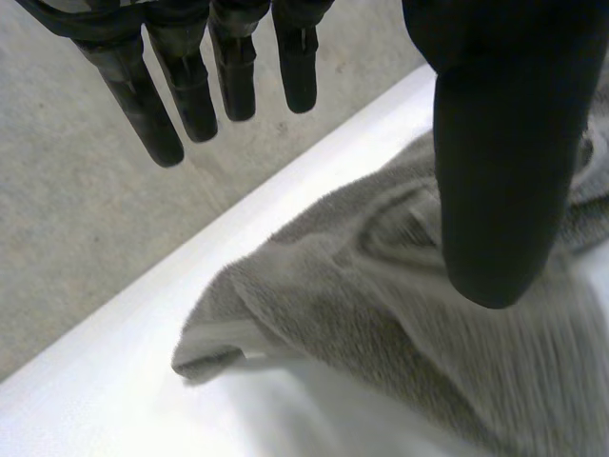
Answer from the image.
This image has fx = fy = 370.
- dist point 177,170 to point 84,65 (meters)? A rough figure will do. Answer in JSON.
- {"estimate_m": 0.22}
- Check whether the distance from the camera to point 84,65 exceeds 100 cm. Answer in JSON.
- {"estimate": false}
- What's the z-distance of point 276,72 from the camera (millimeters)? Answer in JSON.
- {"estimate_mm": 774}
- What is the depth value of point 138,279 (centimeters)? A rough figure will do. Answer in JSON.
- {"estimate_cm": 68}
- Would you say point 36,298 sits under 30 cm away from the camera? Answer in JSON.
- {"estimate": false}
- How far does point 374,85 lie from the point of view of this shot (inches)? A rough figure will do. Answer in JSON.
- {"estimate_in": 36}
